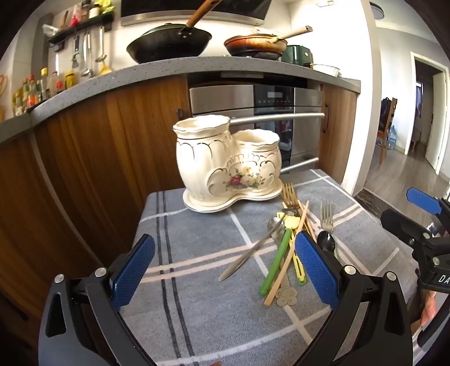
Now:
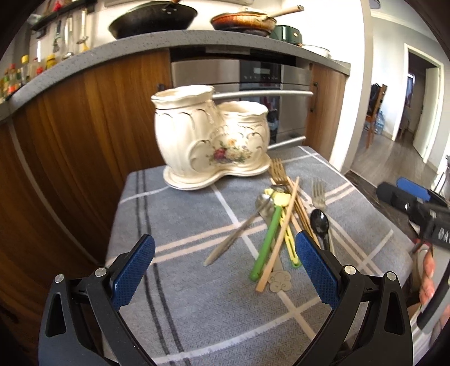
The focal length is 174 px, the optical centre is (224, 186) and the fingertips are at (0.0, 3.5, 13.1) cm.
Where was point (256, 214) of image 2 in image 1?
[268, 236]
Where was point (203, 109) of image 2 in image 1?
[220, 140]
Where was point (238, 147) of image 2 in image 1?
[252, 174]
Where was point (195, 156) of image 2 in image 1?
[213, 182]
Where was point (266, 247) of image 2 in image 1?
[275, 265]
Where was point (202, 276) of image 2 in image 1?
[216, 290]
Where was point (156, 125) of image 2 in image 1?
[177, 153]
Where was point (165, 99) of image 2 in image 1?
[186, 130]
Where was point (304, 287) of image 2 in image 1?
[308, 302]
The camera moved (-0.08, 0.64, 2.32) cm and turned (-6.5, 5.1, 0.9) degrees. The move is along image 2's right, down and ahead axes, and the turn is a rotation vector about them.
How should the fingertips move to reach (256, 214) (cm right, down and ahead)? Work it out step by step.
Same point in image 1: (268, 236)
Lens distortion: small
Without the rotation = (268, 236) rotated by (6.5, -5.1, -0.9) degrees = (252, 214)
Parallax in x = 252 - 256 = -4 px, too small to triangulate
Depth ≈ 23.2 cm
Right of the camera = (x - centre x) × depth / focal length = (256 - 224) × 23.2 / 174 = 4.3 cm
Down from the camera = (y - centre y) × depth / focal length = (214 - 186) × 23.2 / 174 = 3.7 cm
Offset = (right, down, depth) - fingertips = (4.3, 3.7, 23.2) - (0.0, 3.5, 13.1) = (4.3, 0.2, 10.1) cm
Between the fingers? no
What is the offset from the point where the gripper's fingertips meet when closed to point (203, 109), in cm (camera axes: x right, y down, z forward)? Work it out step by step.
Same point in image 1: (220, 140)
Lens distortion: small
Without the rotation = (220, 140) rotated by (6.5, -5.1, -0.9) degrees = (203, 118)
Parallax in y = 118 - 109 = 9 px, too small to triangulate
Depth ≈ 19.7 cm
Right of the camera ≈ -2.6 cm
Down from the camera ≈ -9.3 cm
Offset = (right, down, depth) - fingertips = (-2.6, -9.3, 19.7) - (0.0, 3.5, 13.1) = (-2.6, -12.8, 6.6) cm
Between the fingers? no
